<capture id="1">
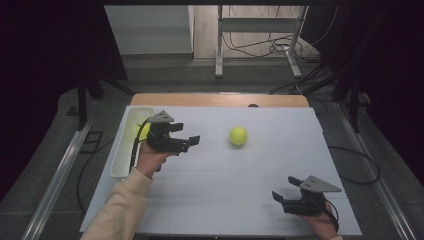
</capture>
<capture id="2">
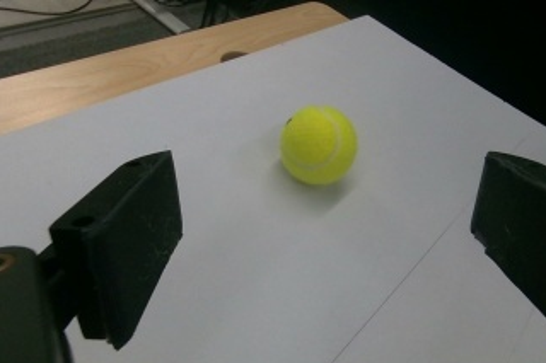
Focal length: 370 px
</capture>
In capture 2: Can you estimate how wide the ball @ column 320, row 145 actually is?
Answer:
0.062 m
